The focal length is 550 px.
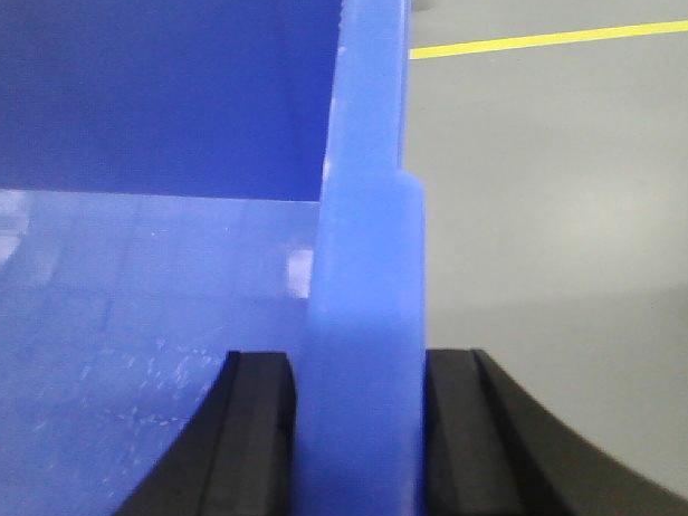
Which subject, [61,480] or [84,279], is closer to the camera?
[61,480]

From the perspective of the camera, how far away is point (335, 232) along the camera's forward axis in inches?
4.37

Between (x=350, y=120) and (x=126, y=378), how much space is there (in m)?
0.204

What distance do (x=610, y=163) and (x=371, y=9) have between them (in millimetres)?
1074

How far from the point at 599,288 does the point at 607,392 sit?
193 mm

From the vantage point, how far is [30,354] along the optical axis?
0.947 ft

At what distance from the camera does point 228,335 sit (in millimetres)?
282

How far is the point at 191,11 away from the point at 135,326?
0.158 metres

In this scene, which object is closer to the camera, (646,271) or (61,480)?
(61,480)

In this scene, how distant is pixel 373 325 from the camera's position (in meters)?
0.108

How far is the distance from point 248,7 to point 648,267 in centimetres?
105.5

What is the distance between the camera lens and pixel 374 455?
0.097 m

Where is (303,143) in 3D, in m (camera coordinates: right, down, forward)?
(-0.020, -0.056, 0.269)

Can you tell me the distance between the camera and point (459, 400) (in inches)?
3.87

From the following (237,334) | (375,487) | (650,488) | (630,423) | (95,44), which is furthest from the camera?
(630,423)

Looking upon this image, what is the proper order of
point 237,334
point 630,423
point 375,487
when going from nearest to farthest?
point 375,487 → point 237,334 → point 630,423

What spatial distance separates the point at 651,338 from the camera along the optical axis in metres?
1.055

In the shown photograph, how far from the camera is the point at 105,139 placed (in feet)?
0.892

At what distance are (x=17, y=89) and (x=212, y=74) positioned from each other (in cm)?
9.6

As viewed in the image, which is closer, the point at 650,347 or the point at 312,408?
the point at 312,408

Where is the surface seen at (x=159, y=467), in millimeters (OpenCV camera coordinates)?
(-26, 30, 81)

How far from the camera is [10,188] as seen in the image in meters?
0.331

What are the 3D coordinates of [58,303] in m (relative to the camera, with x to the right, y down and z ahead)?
(-0.154, 0.024, 0.303)
